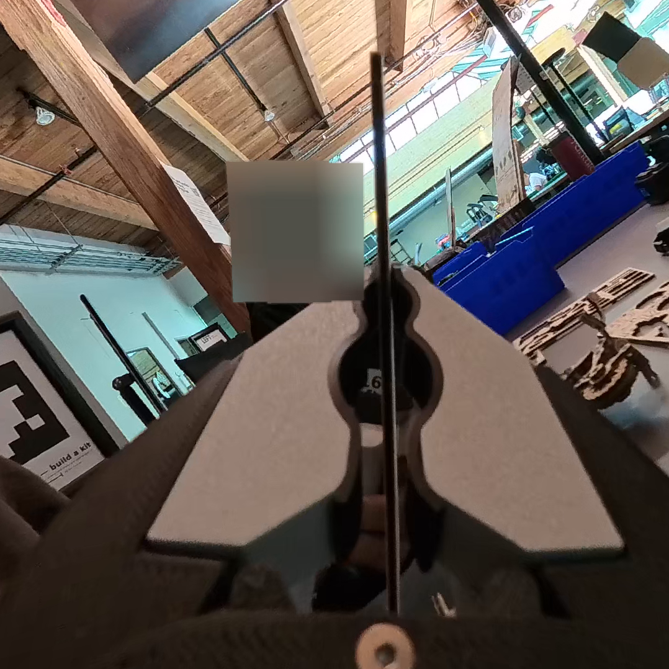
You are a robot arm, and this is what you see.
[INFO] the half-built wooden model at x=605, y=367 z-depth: 11 in
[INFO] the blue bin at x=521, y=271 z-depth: 28 in
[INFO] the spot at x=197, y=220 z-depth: 84 in
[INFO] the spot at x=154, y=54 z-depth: 94 in
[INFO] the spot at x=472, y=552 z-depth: 3 in
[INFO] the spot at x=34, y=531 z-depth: 15 in
